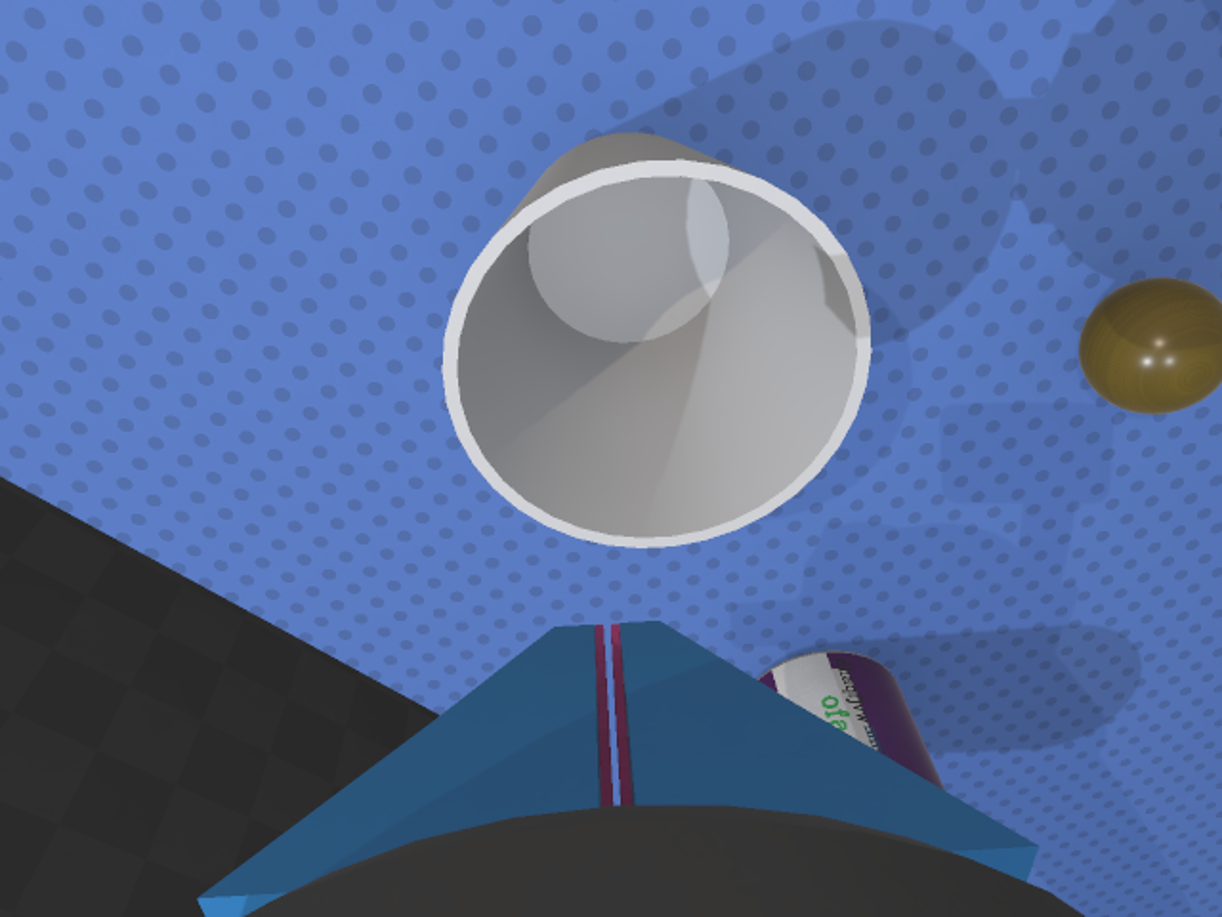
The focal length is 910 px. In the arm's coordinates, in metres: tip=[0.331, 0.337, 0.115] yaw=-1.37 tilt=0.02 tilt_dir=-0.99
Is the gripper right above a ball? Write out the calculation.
Ball: at (1154, 346)
Going straight down, the gripper lands at: (574, 250)
Offset right in the image ≈ 0.157 m
Offset up in the image ≈ -0.026 m
Image right, in the arm's axes = (cos(yaw), sin(yaw)) = (cos(-1.37), sin(-1.37)) = (0.199, -0.980)
Image up, in the arm's axes = (-sin(yaw), cos(yaw)) = (0.980, 0.199)
Move = offset right * image right + offset up * image up = 0.157 * (0.199, -0.980) + (-0.026) * (0.980, 0.199) = (0.006, -0.159) m
New position = tip + move = (0.331, 0.337) + (0.006, -0.159) = (0.337, 0.178) m
Length of the move = sqrt(0.006^2 + (-0.159)^2) = 0.159 m
Lined up (within 0.02 m)? 0.159 >= 0.02, so no
